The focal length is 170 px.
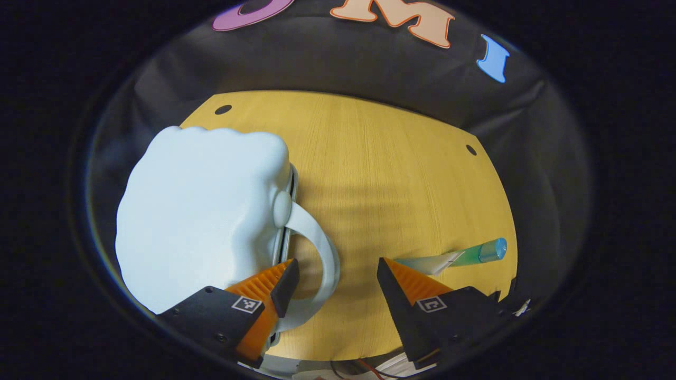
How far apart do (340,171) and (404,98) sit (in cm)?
37.0

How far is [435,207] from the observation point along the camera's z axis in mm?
280

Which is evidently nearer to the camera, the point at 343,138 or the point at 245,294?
the point at 245,294

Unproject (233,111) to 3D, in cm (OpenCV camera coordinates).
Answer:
(-27.1, -23.7, 32.9)

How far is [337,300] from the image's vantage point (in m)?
0.183

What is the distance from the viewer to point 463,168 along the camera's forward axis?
35.8 cm

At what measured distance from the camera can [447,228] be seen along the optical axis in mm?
263

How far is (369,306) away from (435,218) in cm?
20.4

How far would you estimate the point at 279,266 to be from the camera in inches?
4.54

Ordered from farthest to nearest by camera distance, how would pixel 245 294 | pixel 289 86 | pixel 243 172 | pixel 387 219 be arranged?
pixel 289 86, pixel 387 219, pixel 243 172, pixel 245 294

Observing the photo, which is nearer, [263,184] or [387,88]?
[263,184]

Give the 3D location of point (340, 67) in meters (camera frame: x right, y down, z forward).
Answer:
(0.007, -0.387, 0.344)

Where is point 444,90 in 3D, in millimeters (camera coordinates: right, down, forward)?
(329, -354, 348)

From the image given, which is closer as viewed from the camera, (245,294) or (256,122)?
(245,294)

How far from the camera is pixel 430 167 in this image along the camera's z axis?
32.8cm

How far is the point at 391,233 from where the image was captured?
0.806 ft

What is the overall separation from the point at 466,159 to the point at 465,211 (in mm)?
209

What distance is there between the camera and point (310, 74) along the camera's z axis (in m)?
0.364

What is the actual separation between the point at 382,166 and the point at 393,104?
30.3cm

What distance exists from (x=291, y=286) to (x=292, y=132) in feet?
1.004

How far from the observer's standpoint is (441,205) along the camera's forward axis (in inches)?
11.26

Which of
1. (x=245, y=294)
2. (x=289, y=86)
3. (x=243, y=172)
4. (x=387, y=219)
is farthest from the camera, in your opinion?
(x=289, y=86)

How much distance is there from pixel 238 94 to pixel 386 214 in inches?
21.87
